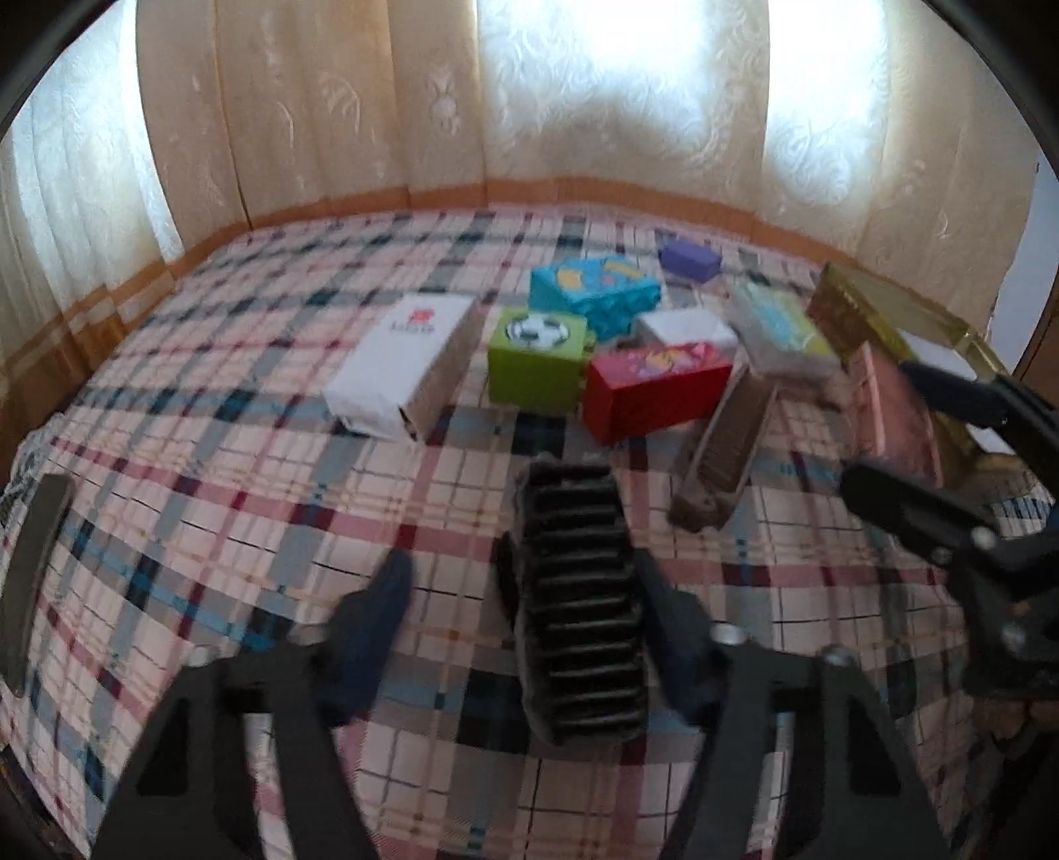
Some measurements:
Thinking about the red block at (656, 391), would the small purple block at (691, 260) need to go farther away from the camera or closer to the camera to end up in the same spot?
closer
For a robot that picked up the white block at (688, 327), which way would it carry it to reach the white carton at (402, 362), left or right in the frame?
left
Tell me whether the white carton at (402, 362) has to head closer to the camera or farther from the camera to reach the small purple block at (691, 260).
farther
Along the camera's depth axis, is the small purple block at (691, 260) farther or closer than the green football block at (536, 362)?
farther
